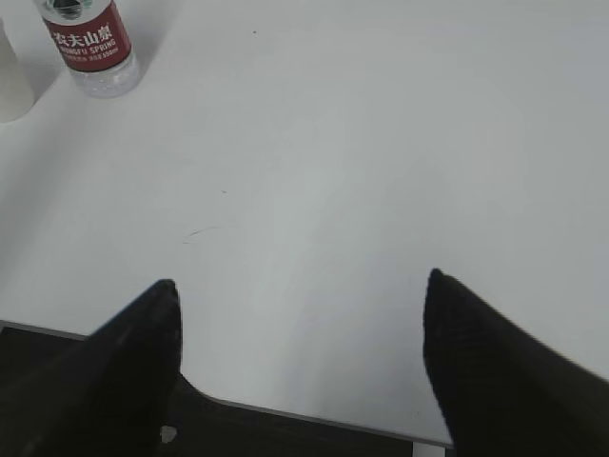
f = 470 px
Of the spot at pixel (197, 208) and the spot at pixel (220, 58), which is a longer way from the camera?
the spot at pixel (220, 58)
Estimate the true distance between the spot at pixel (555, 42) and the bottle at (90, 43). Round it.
48cm
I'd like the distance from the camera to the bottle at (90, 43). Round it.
42cm
